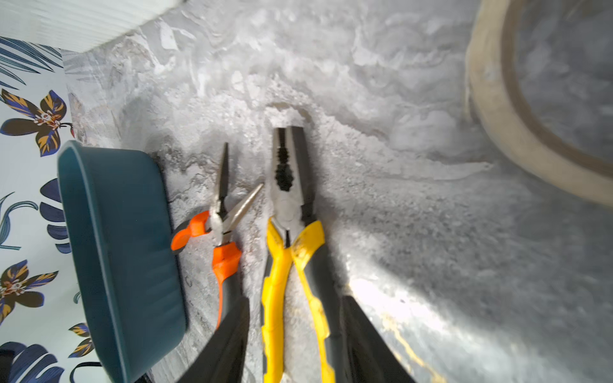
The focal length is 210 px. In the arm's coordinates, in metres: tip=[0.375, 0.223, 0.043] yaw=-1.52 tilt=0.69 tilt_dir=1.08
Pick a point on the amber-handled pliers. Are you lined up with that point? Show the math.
Amber-handled pliers: pixel (294, 234)
Spot straight below the gripper: (322, 286)
Offset right in the image ≈ -0.019 m
Offset up in the image ≈ 0.022 m
Image right, in the arm's axes = (cos(yaw), sin(yaw)) = (cos(-1.52), sin(-1.52)) = (0.051, -0.999)
Image up, in the arm's axes = (-sin(yaw), cos(yaw)) = (0.999, 0.051)
Move = offset right × image right + offset up × image up = -0.019 × (0.051, -0.999) + 0.022 × (0.999, 0.051) = (0.021, 0.020) m
Target = tip + move = (0.375, 0.223) + (0.021, 0.020) = (0.396, 0.243) m
Length of the move = √(0.021² + 0.020²) = 0.029 m
Lined up (within 0.02 m)? 0.029 ≥ 0.02, so no
